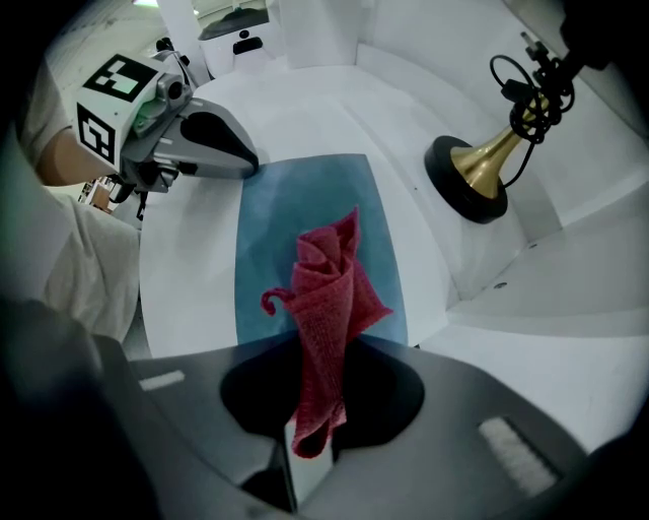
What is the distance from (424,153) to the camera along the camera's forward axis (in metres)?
0.164

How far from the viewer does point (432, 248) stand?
5.72 inches

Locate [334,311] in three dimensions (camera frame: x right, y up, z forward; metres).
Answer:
(0.003, -0.027, 0.073)

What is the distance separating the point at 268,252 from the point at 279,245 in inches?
0.48

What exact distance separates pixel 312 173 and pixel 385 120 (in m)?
0.162

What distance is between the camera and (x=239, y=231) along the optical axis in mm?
141

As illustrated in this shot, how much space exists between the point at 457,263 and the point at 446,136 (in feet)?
0.568

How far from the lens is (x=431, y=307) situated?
0.131 m

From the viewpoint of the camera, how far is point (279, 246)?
0.136 metres

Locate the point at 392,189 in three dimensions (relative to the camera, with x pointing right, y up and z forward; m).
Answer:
(0.075, 0.078, 0.162)

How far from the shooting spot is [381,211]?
147mm

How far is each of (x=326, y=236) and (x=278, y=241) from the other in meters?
0.051

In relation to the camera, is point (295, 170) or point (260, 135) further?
point (260, 135)

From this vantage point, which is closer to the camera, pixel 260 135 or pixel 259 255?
pixel 259 255

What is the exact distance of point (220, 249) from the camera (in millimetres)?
138

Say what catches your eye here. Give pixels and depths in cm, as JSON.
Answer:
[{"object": "blue notebook", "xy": [265, 244], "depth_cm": 13.7}, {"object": "red cloth", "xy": [330, 296], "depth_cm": 7.4}]

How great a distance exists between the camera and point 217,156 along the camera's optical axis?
0.374 feet
